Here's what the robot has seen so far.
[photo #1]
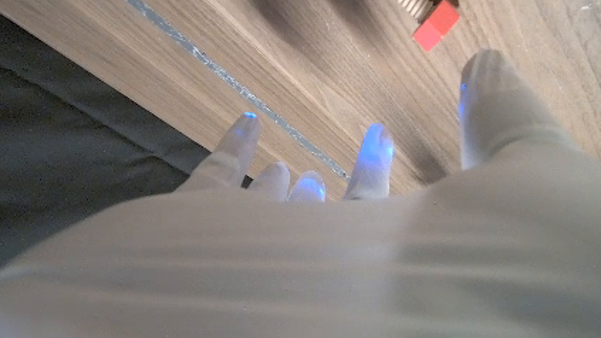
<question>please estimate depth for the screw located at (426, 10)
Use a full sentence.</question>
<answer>The screw located at (426, 10) is at a depth of 0.161m.</answer>
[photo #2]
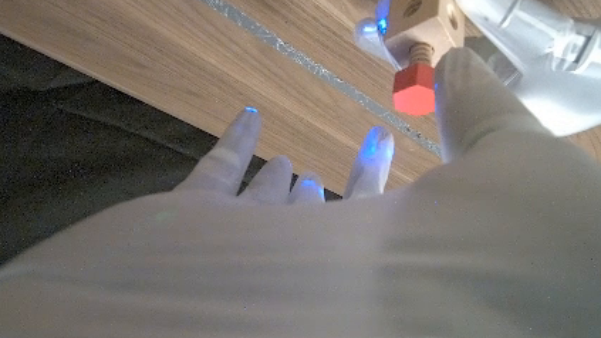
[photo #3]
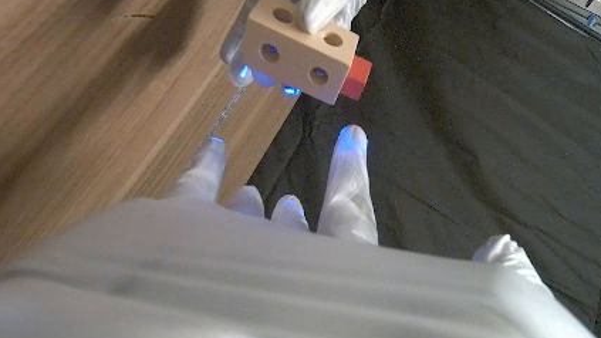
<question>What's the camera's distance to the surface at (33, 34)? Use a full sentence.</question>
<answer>The camera's distance to the surface at (33, 34) comes out to 0.182m.</answer>
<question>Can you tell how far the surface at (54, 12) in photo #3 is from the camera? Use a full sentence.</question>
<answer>The range from the camera to the surface at (54, 12) in photo #3 is 0.187m.</answer>
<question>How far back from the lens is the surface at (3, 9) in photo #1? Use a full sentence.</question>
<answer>The depth of the surface at (3, 9) in photo #1 is 0.405m.</answer>
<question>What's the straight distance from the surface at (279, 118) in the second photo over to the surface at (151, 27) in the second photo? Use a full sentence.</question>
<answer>The direct distance between the surface at (279, 118) in the second photo and the surface at (151, 27) in the second photo works out to 0.198m.</answer>
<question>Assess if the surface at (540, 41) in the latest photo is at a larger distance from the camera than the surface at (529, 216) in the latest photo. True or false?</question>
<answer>true</answer>
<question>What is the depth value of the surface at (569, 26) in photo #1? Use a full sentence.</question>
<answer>Measured from the camera, the surface at (569, 26) in photo #1 is 0.149m away.</answer>
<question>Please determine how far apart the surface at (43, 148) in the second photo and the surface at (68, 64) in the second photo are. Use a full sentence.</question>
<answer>The 3D distance between the surface at (43, 148) in the second photo and the surface at (68, 64) in the second photo comes to 0.120m.</answer>
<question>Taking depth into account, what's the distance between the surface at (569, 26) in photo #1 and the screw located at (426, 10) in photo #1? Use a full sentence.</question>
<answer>The screw located at (426, 10) in photo #1 lies at a distance from the surface at (569, 26) in photo #1 of about 0.070m.</answer>
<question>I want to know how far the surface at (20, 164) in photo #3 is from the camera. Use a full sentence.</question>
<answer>The range from the camera to the surface at (20, 164) in photo #3 is 0.210m.</answer>
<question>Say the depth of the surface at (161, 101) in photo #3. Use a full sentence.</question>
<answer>The surface at (161, 101) in photo #3 has a depth from the camera of 0.304m.</answer>
